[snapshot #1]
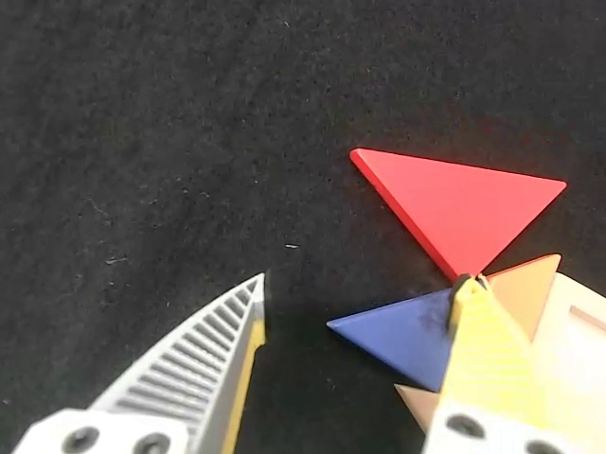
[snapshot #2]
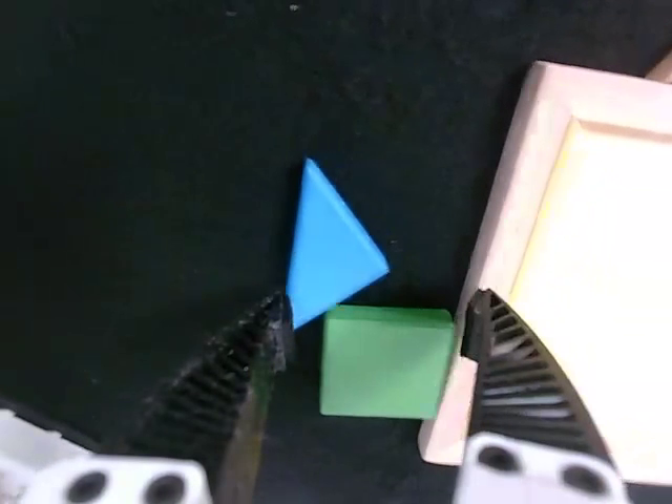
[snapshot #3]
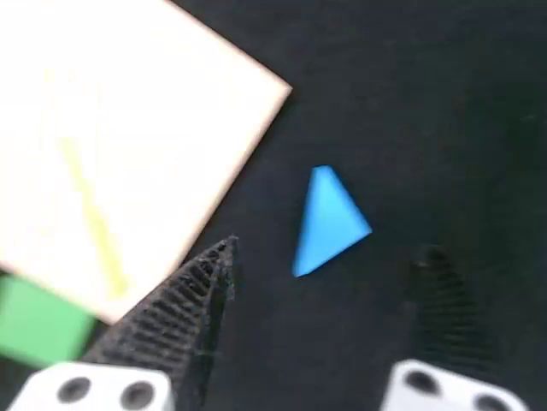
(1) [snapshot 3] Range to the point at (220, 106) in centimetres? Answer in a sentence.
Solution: The point at (220, 106) sits 15.6 centimeters from the camera.
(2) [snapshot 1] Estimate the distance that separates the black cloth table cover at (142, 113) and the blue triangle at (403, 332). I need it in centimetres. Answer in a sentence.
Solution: The distance of the black cloth table cover at (142, 113) from the blue triangle at (403, 332) is about 12.5 centimeters.
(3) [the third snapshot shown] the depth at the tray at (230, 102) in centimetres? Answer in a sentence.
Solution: Along the camera's viewing axis, the tray at (230, 102) is 15.6 centimeters out.
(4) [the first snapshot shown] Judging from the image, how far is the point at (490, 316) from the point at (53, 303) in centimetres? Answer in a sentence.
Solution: The distance separating the point at (490, 316) and the point at (53, 303) is roughly 13.4 centimeters.
